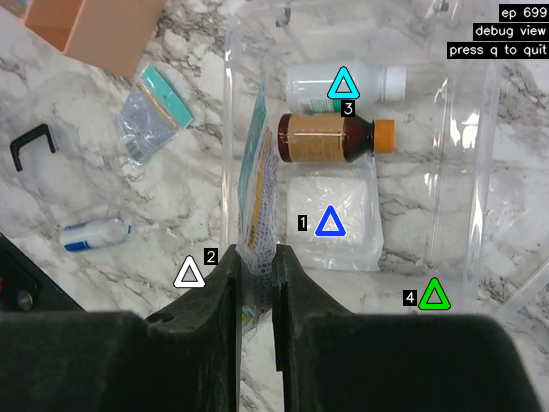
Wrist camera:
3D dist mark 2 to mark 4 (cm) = 26.3
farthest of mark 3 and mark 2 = mark 2
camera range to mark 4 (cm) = 31.0
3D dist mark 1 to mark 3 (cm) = 12.1
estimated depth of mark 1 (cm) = 31.6
